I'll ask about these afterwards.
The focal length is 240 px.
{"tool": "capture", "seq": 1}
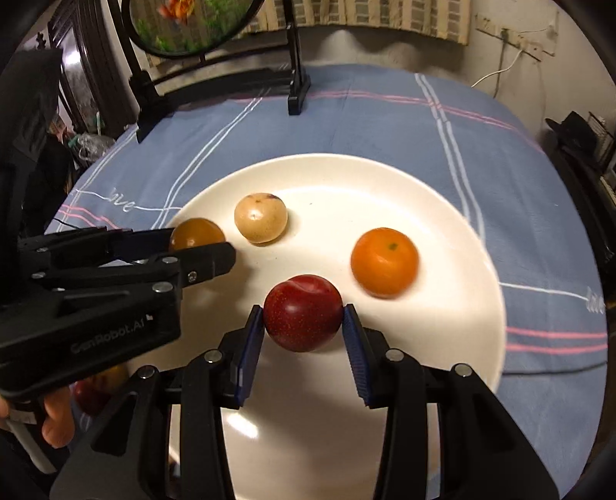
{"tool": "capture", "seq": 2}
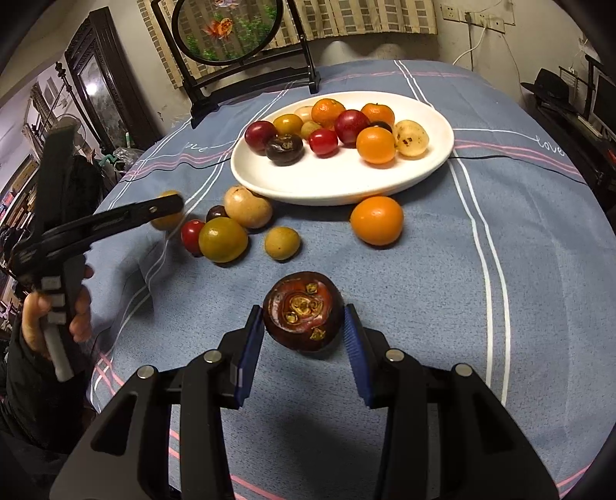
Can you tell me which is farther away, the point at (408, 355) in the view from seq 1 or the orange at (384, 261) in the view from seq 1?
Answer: The orange at (384, 261) in the view from seq 1
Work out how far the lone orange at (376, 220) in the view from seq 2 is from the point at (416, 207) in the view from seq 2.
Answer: Around 51 mm
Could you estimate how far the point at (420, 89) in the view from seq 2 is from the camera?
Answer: Around 321 mm
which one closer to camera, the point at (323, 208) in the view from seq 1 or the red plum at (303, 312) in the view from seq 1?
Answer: The red plum at (303, 312) in the view from seq 1
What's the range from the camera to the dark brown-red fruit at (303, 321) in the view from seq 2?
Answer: Around 107 mm
